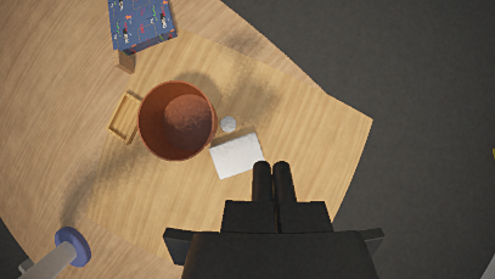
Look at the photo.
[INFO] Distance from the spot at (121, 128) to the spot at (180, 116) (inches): 4.2
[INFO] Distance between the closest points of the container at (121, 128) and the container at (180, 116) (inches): 1.0
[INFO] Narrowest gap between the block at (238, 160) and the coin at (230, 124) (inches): 0.4
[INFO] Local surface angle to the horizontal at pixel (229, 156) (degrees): 0
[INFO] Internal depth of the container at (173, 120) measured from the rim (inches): 3.9
